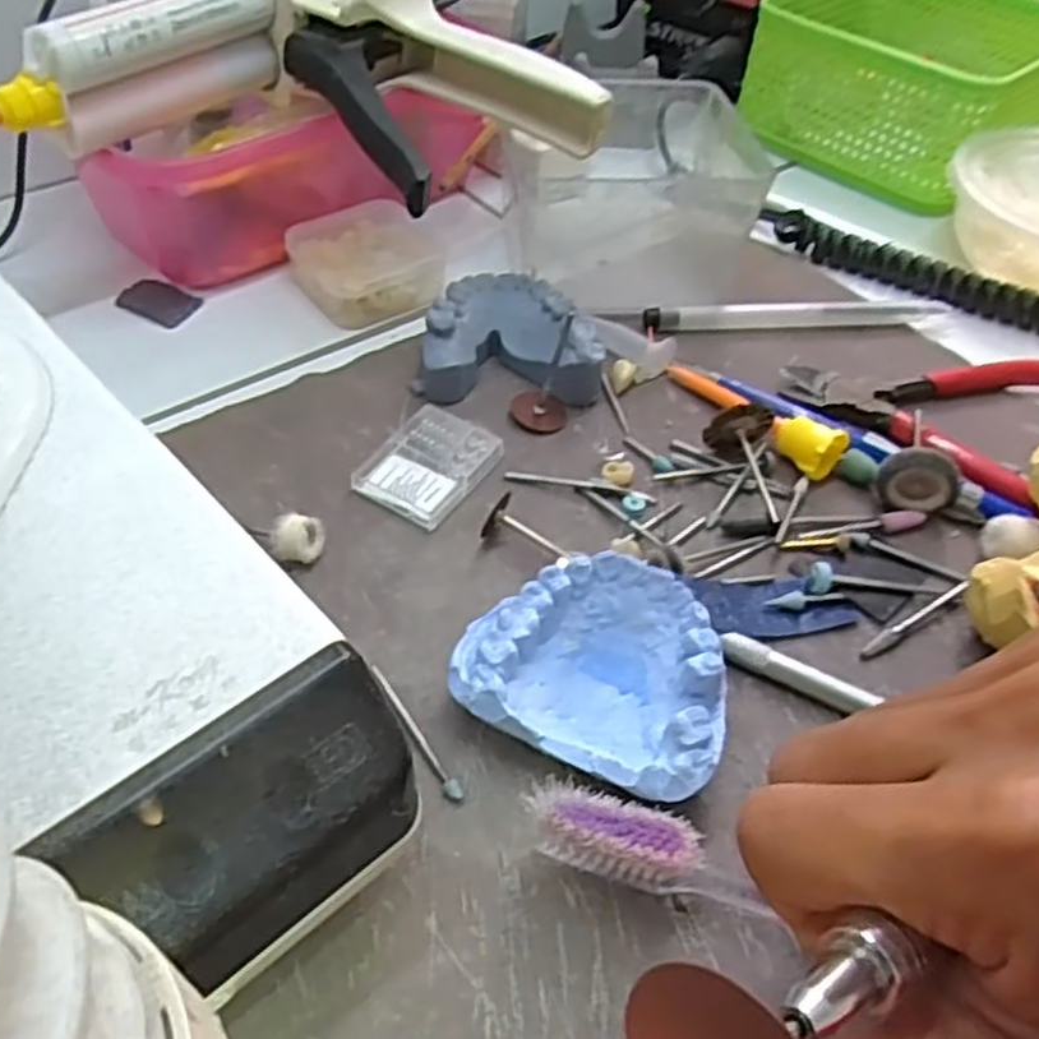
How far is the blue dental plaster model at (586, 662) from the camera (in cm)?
24.3
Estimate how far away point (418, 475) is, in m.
0.309
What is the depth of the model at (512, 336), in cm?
34.5
